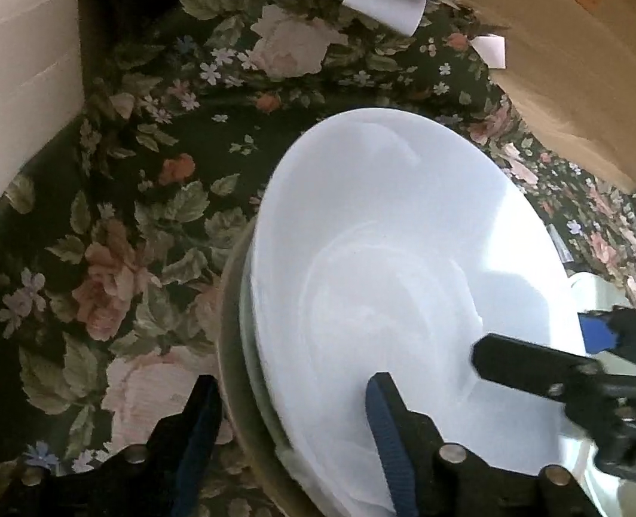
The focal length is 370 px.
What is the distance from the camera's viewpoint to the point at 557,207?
32.5cm

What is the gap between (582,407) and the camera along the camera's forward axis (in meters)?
0.09

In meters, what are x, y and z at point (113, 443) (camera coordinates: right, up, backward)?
(-0.075, -0.067, -0.108)

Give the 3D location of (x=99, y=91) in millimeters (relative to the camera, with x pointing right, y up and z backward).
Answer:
(-103, 83, -141)

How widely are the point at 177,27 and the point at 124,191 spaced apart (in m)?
0.11

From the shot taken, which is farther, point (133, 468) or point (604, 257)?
point (604, 257)

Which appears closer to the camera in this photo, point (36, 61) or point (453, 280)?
point (36, 61)

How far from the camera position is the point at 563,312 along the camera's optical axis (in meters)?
0.13

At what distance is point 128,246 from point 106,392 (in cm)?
7.5

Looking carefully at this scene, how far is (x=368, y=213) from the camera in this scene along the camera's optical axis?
14.1 cm

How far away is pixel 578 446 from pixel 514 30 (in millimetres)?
404

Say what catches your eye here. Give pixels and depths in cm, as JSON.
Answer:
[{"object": "floral tablecloth", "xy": [115, 276], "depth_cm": 15.5}]

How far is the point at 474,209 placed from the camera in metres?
0.15

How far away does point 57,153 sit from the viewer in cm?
10.6

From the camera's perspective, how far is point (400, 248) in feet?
0.49

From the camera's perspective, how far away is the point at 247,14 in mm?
185

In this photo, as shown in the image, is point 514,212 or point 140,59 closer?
point 514,212

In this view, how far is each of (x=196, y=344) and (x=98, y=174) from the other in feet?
0.32
